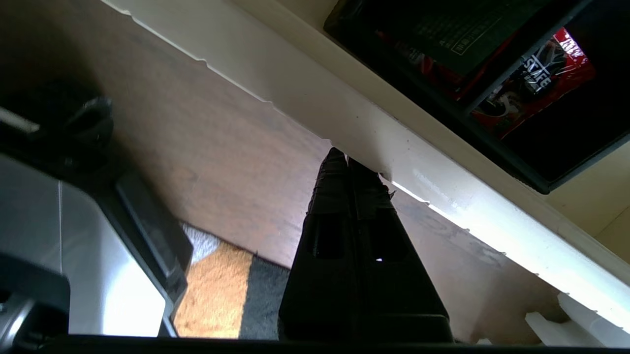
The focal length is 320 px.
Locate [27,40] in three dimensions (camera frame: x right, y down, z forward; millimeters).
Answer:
(-389, -187, 422)

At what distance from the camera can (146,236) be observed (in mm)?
318

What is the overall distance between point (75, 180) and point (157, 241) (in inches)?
4.02

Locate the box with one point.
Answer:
(541,142)

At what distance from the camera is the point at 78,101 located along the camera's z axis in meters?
0.430

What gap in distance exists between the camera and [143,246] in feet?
1.022

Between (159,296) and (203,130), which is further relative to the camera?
(203,130)

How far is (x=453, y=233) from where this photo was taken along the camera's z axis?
24.35 inches

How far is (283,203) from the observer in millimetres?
556

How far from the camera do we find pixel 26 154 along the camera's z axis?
0.830ft

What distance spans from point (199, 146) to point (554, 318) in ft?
2.802

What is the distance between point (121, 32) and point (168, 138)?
157 millimetres

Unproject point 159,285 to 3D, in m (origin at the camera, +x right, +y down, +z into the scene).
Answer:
(-0.164, 0.111, 0.328)

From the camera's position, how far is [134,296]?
12.48 inches

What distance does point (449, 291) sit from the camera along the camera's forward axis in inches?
26.30

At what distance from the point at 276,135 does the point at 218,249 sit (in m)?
0.234

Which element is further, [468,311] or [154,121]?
[468,311]

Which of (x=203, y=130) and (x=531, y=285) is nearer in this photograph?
(x=203, y=130)
